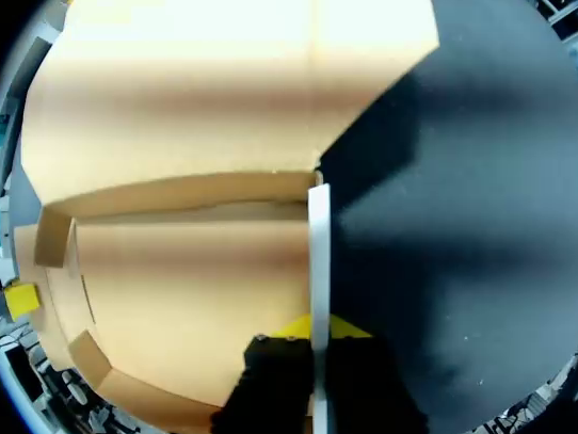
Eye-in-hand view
1. Give me the range from the camera to the spot at (454, 298). [centimeters]
9.2 centimeters
2. please estimate depth for the spot at (360, 268)
[centimeters]
9.8 centimeters
3. I'd like to know the distance between the spot at (270, 234) and the spot at (229, 351). [centimeters]
7.2 centimeters
4. Would the spot at (270, 234) be more than 24 centimeters from the camera in this shot?
no
